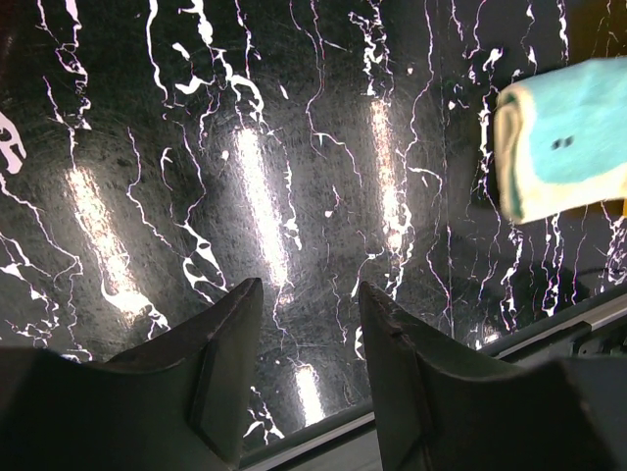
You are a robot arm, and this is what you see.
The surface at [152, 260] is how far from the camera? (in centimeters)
26.3 centimeters.
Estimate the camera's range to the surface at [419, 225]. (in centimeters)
33.6 centimeters.
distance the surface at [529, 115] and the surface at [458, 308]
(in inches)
7.4 inches.
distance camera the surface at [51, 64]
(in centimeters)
21.3 centimeters.
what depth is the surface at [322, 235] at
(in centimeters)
30.4 centimeters.
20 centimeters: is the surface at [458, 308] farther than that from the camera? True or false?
True.
